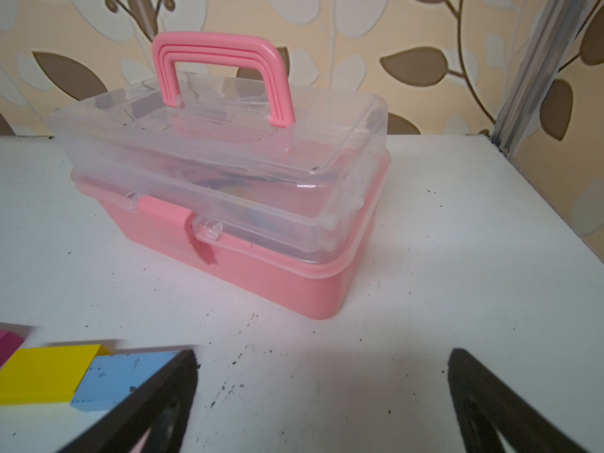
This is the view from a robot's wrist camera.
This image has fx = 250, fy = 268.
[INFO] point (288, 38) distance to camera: 15.4 inches
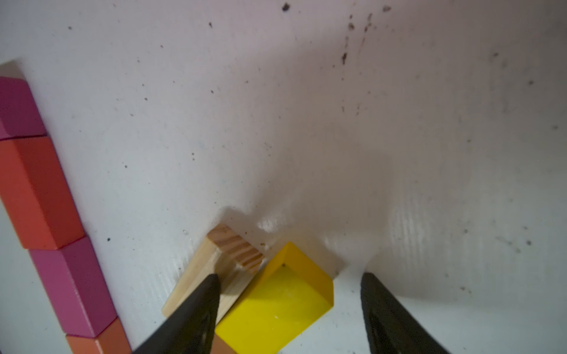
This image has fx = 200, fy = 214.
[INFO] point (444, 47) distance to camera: 2.9 inches
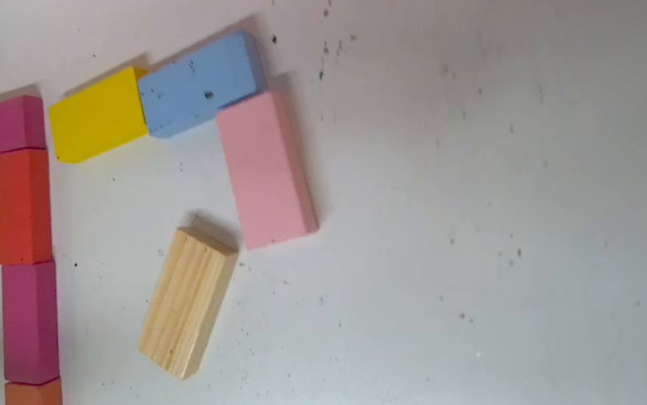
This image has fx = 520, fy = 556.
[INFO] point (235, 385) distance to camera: 9.5 inches
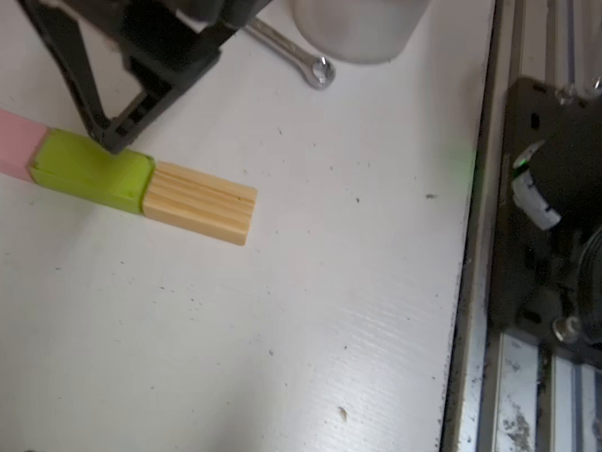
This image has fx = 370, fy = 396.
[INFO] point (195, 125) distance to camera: 9.4 inches
